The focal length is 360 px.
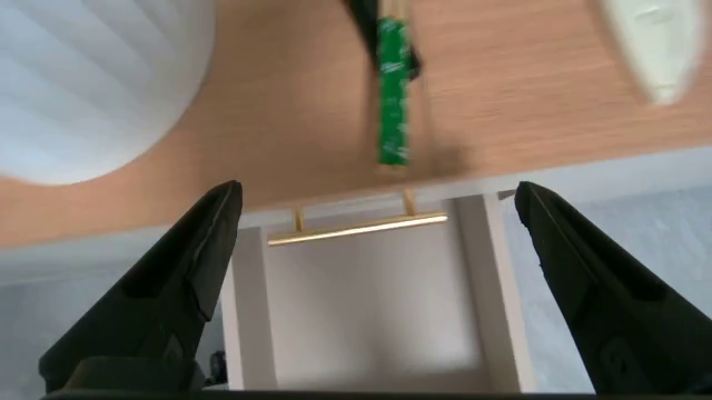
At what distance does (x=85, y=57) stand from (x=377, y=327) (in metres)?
0.532

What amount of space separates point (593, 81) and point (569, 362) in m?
0.921

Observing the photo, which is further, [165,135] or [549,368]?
[549,368]

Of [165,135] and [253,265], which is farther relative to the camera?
[253,265]

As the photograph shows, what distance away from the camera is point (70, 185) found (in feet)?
0.604

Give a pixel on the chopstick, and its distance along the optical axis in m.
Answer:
[392, 95], 0.183 m

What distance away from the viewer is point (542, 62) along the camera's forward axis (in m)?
0.196

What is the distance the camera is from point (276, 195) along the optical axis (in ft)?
0.600

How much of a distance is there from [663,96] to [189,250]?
23.5cm

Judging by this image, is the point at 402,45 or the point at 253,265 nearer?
the point at 402,45

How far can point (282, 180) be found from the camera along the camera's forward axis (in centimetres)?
18.4

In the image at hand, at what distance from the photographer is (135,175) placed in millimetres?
185

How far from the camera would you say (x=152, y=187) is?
0.600 feet

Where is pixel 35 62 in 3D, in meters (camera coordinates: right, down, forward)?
(-0.096, -0.041, 0.109)

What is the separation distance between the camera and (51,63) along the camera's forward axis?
11.3 centimetres

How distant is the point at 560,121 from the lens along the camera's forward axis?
0.618ft

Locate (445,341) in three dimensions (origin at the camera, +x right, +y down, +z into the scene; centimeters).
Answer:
(14.0, 22.2, 56.4)

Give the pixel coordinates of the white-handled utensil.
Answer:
[656,45]

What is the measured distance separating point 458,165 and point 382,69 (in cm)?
6.2
